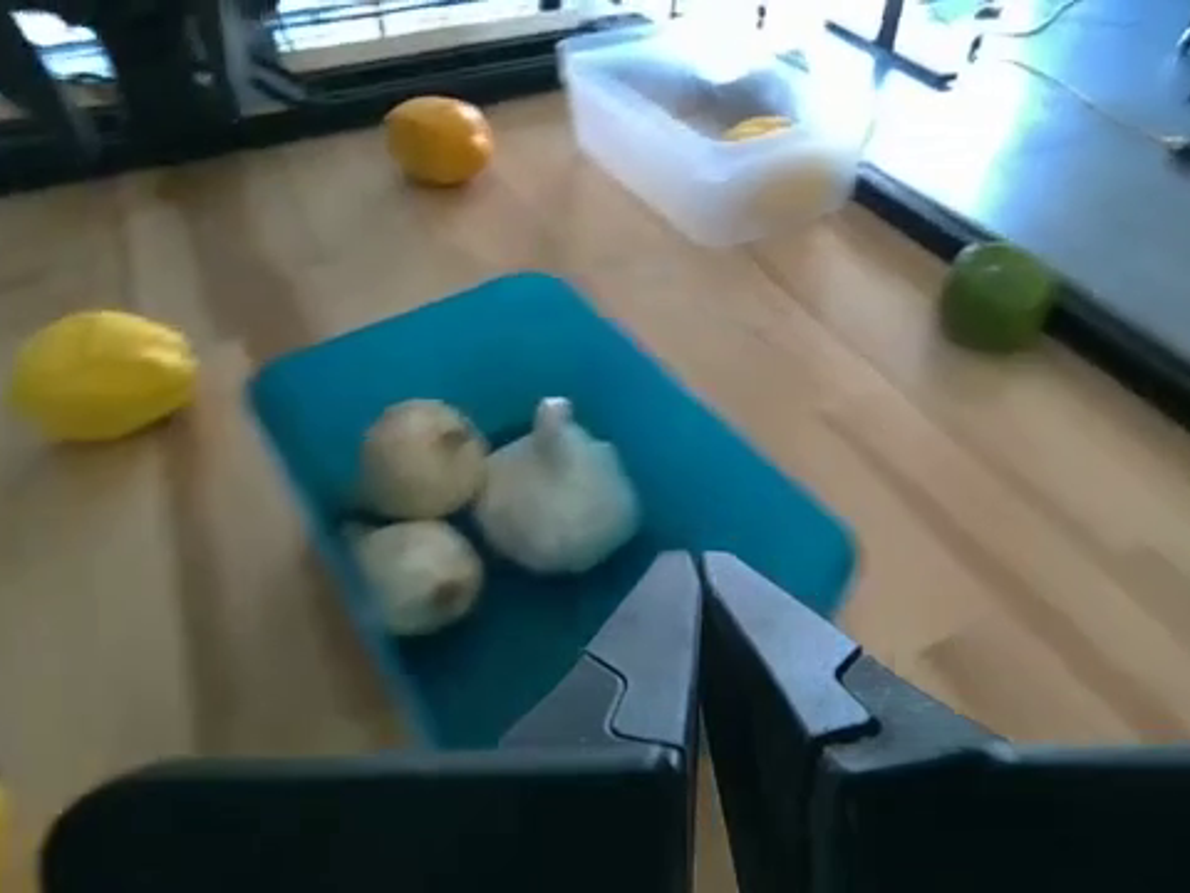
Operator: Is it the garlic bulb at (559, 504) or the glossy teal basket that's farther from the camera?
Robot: the glossy teal basket
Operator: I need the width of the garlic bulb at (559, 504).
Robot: 5.3 cm
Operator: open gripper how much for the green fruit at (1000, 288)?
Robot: 4.8 cm
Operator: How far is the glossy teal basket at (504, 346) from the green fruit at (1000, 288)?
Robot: 23.1 cm
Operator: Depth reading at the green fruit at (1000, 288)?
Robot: 37.4 cm
